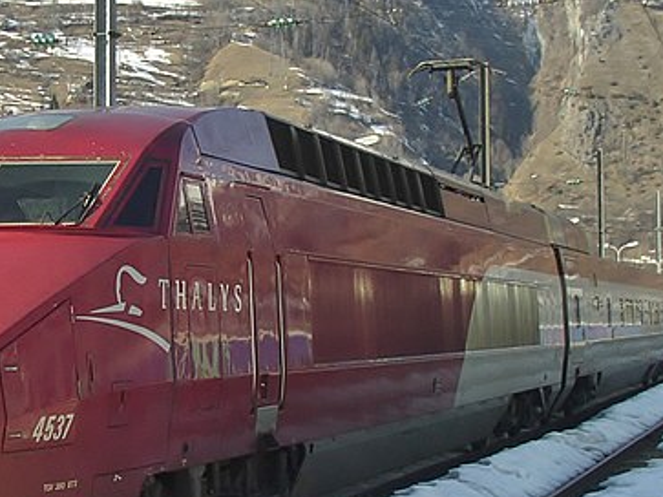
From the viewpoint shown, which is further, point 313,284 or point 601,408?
point 601,408

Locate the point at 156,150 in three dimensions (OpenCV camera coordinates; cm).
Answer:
(-114, -64, 944)

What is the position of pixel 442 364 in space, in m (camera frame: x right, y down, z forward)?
(1.17, 1.23, 15.49)

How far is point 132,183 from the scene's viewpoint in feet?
30.0

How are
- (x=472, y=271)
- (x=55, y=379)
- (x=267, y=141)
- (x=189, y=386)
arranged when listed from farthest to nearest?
1. (x=472, y=271)
2. (x=267, y=141)
3. (x=189, y=386)
4. (x=55, y=379)

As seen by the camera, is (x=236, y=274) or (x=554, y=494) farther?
(x=554, y=494)

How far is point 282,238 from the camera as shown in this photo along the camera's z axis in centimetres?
1112

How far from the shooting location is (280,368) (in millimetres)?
10787

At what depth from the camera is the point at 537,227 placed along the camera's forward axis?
22.0m

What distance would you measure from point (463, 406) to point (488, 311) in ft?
5.61

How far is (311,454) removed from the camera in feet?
38.3

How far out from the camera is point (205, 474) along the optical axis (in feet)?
32.5

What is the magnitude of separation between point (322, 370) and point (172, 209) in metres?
2.80

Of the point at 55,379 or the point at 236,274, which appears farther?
the point at 236,274

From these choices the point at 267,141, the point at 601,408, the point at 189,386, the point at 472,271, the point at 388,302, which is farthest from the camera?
the point at 601,408

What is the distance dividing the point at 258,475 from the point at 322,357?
1.22 m

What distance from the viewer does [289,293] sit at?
36.5ft

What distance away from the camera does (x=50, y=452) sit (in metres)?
7.63

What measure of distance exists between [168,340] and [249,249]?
1.69 m

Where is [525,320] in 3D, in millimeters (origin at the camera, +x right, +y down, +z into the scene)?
(2588, 975, 19835)

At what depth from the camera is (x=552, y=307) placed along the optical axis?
71.5 ft

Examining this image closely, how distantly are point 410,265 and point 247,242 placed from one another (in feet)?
14.0

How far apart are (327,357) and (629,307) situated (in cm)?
1894
